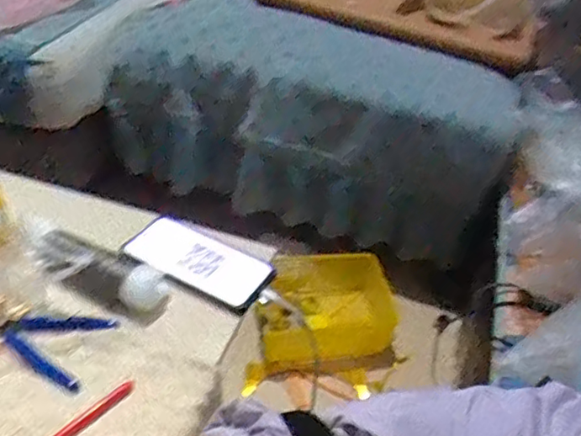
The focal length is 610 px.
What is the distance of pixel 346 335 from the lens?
121.1 centimetres

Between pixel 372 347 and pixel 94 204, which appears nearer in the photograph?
pixel 94 204

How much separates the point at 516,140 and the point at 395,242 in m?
0.340

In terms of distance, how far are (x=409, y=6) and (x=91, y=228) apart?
32.35 inches

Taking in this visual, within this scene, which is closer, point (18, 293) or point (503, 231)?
point (18, 293)

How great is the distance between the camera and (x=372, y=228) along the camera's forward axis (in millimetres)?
1321

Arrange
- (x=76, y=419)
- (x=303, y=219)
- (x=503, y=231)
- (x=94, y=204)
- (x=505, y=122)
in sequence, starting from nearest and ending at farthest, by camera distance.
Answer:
(x=76, y=419), (x=94, y=204), (x=503, y=231), (x=505, y=122), (x=303, y=219)

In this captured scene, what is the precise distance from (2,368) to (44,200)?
0.211m

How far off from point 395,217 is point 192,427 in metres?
0.800

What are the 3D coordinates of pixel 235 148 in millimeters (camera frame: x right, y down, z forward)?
(-110, -138, 1212)

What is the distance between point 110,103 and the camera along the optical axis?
4.279ft

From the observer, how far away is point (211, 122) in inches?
47.64

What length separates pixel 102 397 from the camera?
52.3 cm

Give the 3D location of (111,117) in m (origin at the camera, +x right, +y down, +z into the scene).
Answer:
(-0.387, -0.217, 1.319)

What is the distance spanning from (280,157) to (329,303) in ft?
1.017

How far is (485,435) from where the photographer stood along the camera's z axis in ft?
1.068

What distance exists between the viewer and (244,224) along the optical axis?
4.246 feet

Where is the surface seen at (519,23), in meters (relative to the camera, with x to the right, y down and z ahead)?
(0.471, -0.401, 1.246)

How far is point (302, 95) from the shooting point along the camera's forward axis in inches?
45.39

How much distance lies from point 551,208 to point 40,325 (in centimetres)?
82.9

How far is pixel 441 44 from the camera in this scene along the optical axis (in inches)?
48.12

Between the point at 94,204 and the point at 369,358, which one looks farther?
the point at 369,358

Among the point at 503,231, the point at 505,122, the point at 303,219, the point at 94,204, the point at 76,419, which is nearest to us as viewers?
the point at 76,419
